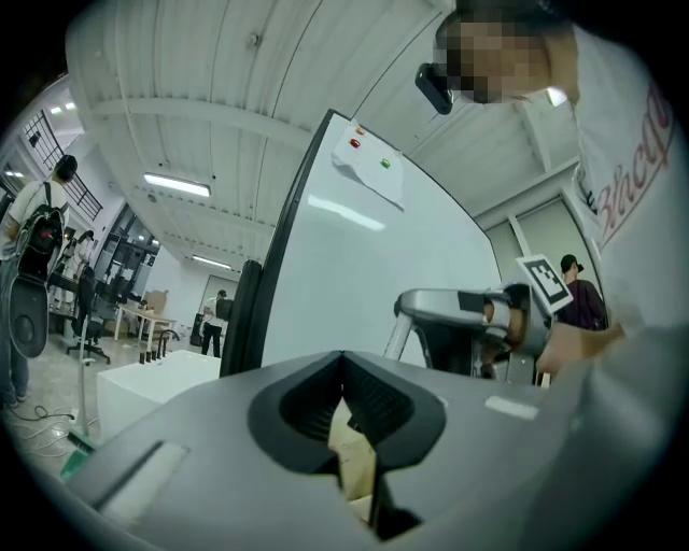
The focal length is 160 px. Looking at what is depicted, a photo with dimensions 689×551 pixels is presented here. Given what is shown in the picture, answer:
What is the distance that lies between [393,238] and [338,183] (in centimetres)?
14.5

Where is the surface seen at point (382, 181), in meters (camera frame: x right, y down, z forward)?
(0.092, -0.220, 0.345)

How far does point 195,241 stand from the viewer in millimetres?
3327

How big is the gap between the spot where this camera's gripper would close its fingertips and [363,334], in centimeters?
10.6

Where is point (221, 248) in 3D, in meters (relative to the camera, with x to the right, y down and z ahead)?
(-3.133, -0.693, 3.575)

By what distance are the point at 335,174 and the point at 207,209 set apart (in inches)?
128.57

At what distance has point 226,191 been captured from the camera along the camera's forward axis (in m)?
1.963

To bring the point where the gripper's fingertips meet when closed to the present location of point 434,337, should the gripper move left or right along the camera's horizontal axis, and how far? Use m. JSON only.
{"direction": "right", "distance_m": 0.085}

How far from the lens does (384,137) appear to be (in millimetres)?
1273

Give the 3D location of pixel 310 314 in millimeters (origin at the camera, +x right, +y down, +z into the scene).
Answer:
(-38, 47, 185)

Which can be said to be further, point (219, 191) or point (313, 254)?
point (219, 191)

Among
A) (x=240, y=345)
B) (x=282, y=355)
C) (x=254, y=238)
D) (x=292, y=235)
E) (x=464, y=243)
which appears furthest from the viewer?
(x=254, y=238)

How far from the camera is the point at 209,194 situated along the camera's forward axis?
1.630m

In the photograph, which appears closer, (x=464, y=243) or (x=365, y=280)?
(x=365, y=280)

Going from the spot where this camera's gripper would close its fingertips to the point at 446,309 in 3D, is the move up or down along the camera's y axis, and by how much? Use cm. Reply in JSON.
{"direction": "up", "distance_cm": 2.3}

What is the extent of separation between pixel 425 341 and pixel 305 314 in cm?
13.6

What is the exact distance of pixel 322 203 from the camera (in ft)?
0.789

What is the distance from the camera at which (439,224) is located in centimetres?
43.8

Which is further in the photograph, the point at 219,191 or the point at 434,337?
the point at 219,191

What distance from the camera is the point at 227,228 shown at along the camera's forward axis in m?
2.764

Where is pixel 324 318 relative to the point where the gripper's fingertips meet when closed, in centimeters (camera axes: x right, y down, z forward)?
(-3.1, -0.1, 8.2)

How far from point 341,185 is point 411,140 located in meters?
1.665

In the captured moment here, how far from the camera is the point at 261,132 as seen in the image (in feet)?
3.622

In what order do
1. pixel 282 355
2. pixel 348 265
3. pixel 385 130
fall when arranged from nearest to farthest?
pixel 282 355 → pixel 348 265 → pixel 385 130

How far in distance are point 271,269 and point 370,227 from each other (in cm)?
18.2

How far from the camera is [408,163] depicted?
1.585ft

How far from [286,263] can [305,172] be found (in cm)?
16.4
